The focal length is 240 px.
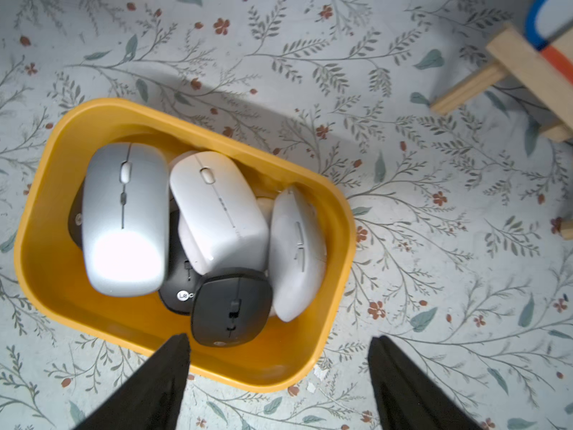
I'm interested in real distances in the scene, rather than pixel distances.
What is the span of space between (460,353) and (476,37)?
1.031ft

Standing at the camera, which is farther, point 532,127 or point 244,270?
point 532,127

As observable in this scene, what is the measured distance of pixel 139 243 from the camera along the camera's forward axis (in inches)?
6.84

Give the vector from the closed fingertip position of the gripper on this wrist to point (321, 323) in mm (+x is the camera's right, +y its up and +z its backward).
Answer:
(28, -31, -95)

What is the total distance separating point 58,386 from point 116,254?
0.193 metres

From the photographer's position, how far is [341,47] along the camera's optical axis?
24.9 cm

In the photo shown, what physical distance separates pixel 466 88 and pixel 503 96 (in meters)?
0.084

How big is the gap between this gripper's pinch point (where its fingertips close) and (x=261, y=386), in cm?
11.9

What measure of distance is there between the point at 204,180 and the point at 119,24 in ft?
0.643

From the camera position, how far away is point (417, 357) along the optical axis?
0.261 metres

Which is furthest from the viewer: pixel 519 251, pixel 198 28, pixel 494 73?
pixel 519 251

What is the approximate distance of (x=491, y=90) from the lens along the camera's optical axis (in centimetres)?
25.5

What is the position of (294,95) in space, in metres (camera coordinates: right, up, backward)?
(0.008, 0.116, -0.248)

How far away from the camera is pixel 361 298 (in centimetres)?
25.7

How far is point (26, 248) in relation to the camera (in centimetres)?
17.7

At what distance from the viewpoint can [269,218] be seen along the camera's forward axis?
21.0 cm

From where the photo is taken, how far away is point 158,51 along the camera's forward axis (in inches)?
9.47

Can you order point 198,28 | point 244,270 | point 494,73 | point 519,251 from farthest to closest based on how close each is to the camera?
point 519,251 → point 198,28 → point 494,73 → point 244,270

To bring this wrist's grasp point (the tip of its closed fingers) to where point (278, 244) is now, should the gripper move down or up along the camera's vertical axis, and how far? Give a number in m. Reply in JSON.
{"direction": "up", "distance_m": 0.028}

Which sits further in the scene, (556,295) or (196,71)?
(556,295)

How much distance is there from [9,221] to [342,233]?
1.077 ft

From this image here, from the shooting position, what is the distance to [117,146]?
6.86 inches

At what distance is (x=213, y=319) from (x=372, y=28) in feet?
0.975

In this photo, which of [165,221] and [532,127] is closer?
[165,221]

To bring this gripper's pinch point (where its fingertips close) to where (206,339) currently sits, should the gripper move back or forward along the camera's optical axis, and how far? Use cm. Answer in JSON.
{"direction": "forward", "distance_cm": 7.7}

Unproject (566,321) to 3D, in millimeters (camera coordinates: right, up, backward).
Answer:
(303, -108, -268)

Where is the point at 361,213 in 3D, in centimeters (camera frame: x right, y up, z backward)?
(7.8, 0.2, -25.5)
